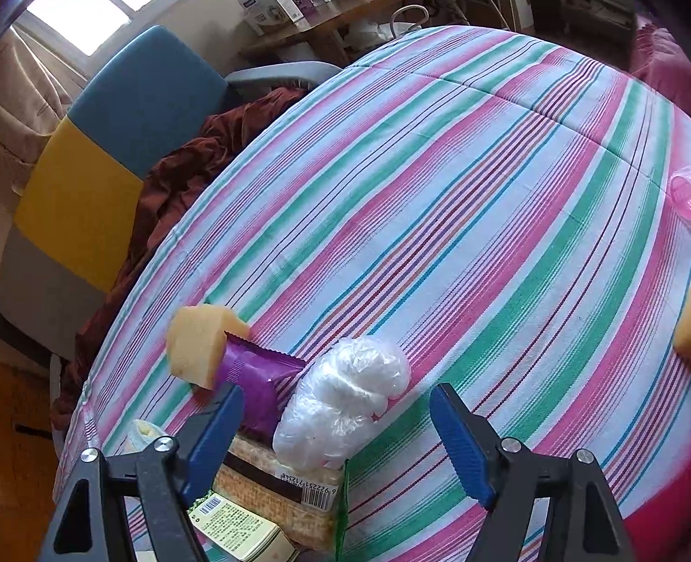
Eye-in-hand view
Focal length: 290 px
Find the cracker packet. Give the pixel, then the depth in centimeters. (x=272, y=479), 11.8 centimetres
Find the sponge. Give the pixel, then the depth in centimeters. (x=198, y=349), 16.5 centimetres
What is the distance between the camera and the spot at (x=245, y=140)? 44.5 centimetres.
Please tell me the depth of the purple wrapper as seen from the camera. 14.5 centimetres.
